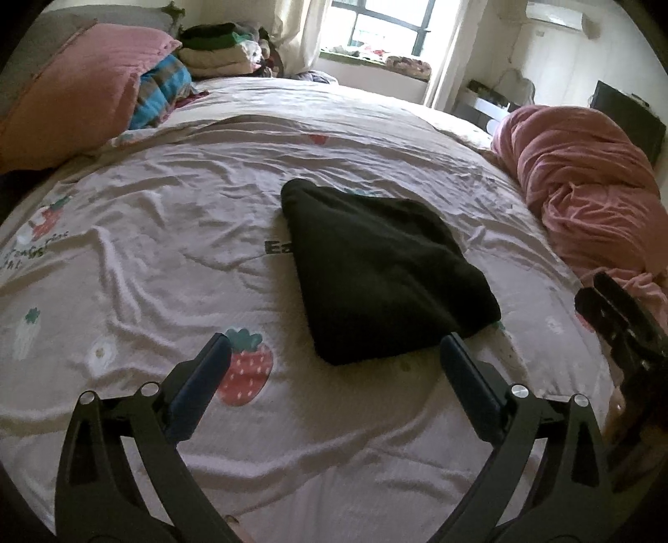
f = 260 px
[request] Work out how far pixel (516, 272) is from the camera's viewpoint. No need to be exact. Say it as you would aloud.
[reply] Thirty-seven centimetres
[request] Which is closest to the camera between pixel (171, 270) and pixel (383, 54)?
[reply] Pixel (171, 270)
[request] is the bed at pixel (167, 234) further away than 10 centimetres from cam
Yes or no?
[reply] Yes
